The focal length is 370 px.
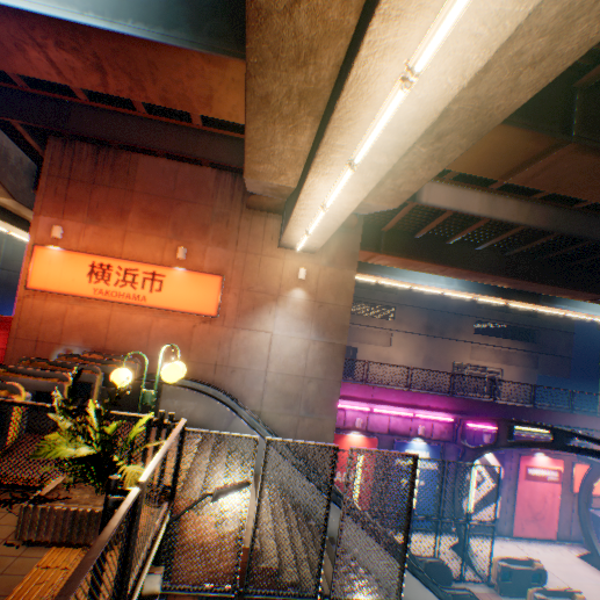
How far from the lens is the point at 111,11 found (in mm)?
6939

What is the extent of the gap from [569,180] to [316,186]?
656 centimetres

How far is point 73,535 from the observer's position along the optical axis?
390cm

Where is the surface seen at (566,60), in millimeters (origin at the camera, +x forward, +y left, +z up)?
(5155, -3559, 3175)

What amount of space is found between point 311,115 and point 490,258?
647 inches

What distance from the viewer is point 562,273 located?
68.0 feet

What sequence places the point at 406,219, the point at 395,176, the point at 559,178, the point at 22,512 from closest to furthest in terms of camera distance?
the point at 22,512, the point at 395,176, the point at 559,178, the point at 406,219

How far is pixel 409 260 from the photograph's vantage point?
19496 millimetres

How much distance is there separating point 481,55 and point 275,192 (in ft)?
26.9

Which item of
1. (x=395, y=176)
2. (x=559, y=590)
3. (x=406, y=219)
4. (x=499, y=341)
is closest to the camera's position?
(x=395, y=176)

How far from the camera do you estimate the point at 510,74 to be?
5.52 meters

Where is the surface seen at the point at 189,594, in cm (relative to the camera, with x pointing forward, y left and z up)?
(552, 171, -457)

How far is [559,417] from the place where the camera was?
68.0 feet

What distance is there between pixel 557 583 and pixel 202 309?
764 inches

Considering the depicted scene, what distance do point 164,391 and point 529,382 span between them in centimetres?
4610

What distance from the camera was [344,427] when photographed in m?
18.8

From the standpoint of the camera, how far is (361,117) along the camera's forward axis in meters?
5.95

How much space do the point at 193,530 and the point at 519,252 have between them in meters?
21.1

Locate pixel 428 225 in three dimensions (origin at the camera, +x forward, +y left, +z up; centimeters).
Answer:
(1801, -614, 350)

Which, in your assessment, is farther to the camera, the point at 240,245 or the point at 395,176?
the point at 240,245

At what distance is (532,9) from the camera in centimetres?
387

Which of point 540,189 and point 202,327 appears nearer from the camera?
point 540,189

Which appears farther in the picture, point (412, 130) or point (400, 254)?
point (400, 254)
